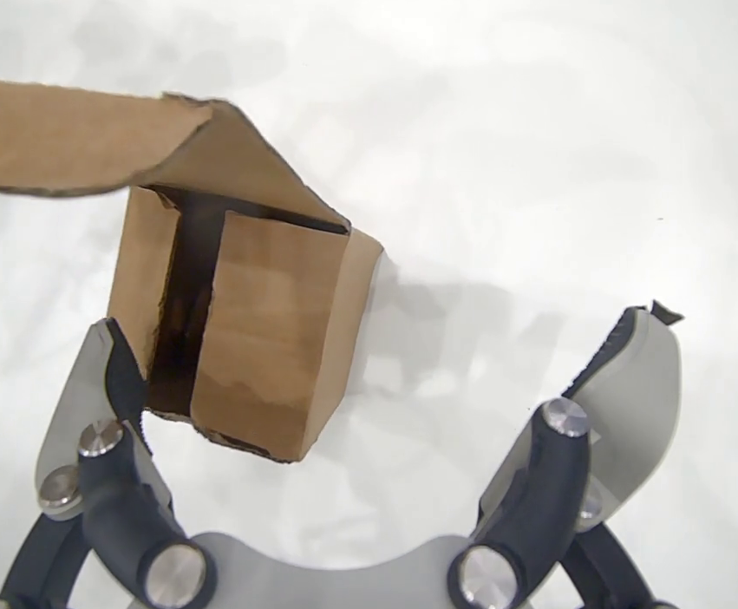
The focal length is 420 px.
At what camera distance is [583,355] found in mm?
199

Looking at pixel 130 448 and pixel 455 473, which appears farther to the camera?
pixel 455 473

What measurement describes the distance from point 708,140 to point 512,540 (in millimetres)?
207

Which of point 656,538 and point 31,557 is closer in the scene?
point 31,557

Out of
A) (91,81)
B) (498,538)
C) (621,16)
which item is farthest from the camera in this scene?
(91,81)

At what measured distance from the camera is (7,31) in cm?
23.2

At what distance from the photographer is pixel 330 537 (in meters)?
0.226

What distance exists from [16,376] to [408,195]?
269 mm

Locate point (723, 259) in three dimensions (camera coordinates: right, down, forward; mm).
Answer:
(160, -20, 186)

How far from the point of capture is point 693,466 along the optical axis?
0.195 m

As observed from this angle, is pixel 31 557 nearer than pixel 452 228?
Yes

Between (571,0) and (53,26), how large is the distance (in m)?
0.291

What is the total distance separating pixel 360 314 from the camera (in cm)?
20.2

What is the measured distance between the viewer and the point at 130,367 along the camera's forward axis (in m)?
0.107

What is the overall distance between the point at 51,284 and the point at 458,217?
0.796 feet

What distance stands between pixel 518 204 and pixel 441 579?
174mm

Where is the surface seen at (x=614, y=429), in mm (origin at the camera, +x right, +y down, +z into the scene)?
(49, 25, 85)

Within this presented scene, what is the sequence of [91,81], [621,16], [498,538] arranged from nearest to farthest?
[498,538] < [621,16] < [91,81]

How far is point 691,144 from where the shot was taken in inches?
7.23

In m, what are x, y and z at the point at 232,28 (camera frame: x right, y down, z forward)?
(-0.074, -0.150, 0.212)

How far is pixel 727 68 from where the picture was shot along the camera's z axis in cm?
17.8

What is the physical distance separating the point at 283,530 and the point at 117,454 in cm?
18.0

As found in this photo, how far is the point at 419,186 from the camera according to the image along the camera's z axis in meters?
0.204
